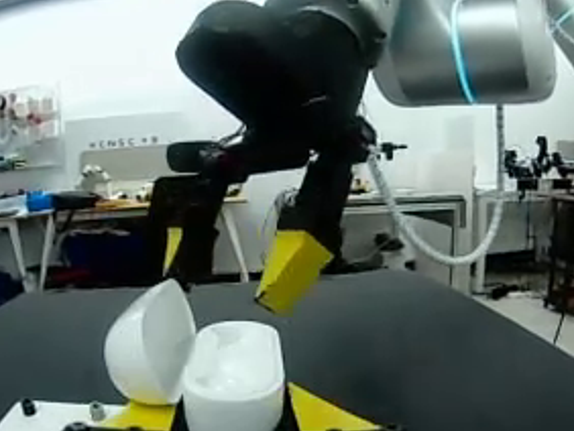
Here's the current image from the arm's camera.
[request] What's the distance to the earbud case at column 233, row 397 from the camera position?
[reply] I'd estimate 0.10 m.
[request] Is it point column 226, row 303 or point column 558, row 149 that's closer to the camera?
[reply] Point column 226, row 303, it seems.
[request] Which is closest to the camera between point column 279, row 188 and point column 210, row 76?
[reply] Point column 210, row 76 is closer to the camera.
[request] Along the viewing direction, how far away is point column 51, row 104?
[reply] 2.83 m, roughly.
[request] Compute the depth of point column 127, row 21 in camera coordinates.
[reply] It's roughly 2.90 m from the lens.
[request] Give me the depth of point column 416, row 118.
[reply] Roughly 3.16 m.
